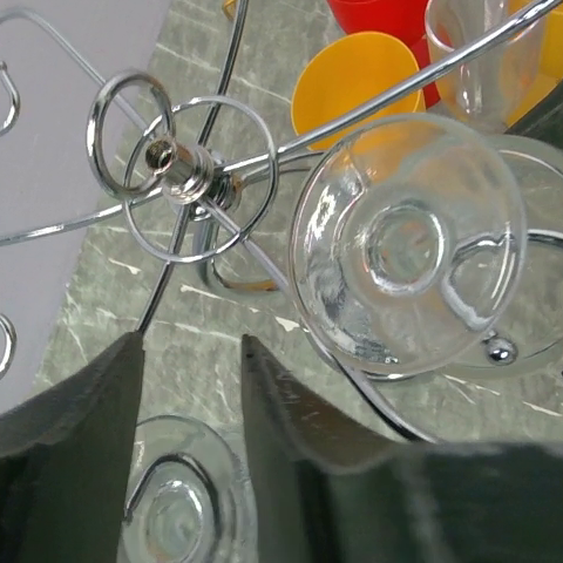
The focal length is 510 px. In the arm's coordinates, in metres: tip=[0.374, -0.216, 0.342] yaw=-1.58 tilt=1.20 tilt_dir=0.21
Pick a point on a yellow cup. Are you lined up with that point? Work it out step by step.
Yellow cup: at (366, 61)
Spot straight below the gripper: (391, 394)
Offset right in the picture ≈ 0.026 m, after correcting for the viewing angle (in raw pixels, the point is left of the landing spot)
Offset up in the picture ≈ 0.211 m
Picture right, in the arm's axes = (cos(yaw), sin(yaw)) = (cos(-1.58), sin(-1.58)) = (-0.009, -1.000)
Picture up, in the arm's axes = (-sin(yaw), cos(yaw)) = (1.000, -0.009)
Move = offset right · picture right + offset up · picture up = 0.026 · (-0.009, -1.000) + 0.211 · (1.000, -0.009) = (0.211, -0.028) m
Target = tip + move = (0.374, -0.216) + (0.211, -0.028) = (0.585, -0.244) m
Distance to move = √(0.211² + (-0.028)²) = 0.213 m
Lined up (within 0.02 m)? 0.213 ≥ 0.02, so no
